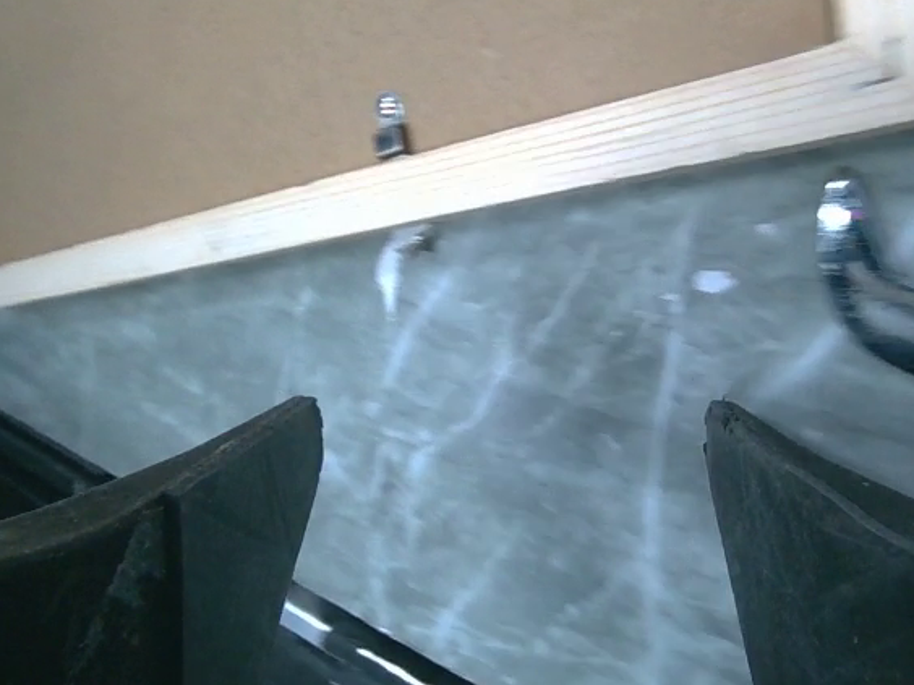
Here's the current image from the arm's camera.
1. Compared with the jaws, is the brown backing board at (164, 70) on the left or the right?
left
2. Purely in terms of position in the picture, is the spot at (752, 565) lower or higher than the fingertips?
lower
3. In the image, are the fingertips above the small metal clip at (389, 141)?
nope
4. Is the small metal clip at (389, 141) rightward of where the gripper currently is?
nope
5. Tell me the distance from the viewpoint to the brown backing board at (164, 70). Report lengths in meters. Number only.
0.211
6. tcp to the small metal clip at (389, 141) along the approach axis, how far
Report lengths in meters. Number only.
0.064
